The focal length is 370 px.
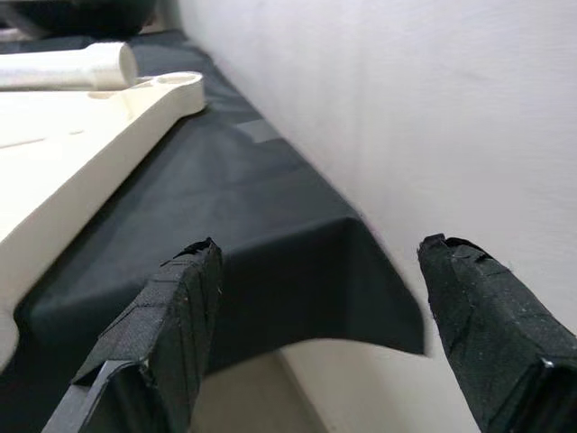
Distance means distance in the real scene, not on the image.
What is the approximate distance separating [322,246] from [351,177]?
16.1 cm

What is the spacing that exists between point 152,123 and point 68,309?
0.773 ft

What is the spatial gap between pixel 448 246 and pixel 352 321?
0.712 ft

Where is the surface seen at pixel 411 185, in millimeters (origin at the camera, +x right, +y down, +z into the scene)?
(110, -24, 325)

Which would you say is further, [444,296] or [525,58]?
[525,58]

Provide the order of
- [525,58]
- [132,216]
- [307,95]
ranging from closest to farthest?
[525,58]
[132,216]
[307,95]

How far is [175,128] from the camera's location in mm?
461

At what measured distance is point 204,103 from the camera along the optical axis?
509mm

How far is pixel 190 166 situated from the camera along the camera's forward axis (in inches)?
14.73

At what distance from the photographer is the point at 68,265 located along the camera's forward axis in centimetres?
25.4

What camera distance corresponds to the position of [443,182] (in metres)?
0.293

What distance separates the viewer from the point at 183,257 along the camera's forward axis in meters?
0.091

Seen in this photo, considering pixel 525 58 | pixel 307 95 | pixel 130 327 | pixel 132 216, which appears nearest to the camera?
pixel 130 327

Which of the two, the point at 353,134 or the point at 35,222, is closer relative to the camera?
the point at 35,222

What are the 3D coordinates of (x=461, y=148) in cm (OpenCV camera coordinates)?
(12.8, -4.8, 27.0)

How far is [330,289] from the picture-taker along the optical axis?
286mm

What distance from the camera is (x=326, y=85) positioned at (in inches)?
15.77

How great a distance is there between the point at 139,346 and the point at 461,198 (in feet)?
0.902

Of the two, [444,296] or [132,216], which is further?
[132,216]

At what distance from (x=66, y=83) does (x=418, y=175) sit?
430 millimetres

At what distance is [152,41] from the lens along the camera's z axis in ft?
2.937

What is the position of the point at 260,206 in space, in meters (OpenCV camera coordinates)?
(-0.025, -0.005, 0.306)

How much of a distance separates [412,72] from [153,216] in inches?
9.50
